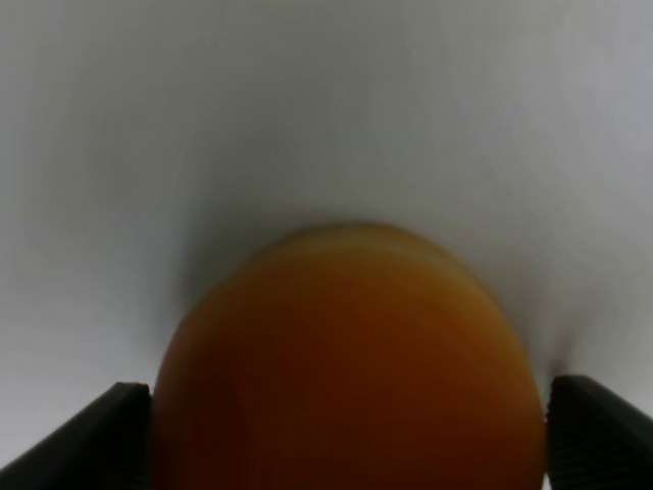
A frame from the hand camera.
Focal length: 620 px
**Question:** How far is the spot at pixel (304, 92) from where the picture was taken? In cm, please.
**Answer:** Estimated at 12.2 centimetres.

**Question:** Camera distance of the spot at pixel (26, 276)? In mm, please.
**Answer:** About 148 millimetres.

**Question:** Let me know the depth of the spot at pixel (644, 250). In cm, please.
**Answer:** 12.3 centimetres.

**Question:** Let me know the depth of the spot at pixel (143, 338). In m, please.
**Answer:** 0.151 metres, roughly.

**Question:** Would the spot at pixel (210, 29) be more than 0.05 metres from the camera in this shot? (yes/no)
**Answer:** yes

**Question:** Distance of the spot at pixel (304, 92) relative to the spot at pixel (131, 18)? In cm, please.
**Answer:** Close to 3.6 centimetres.

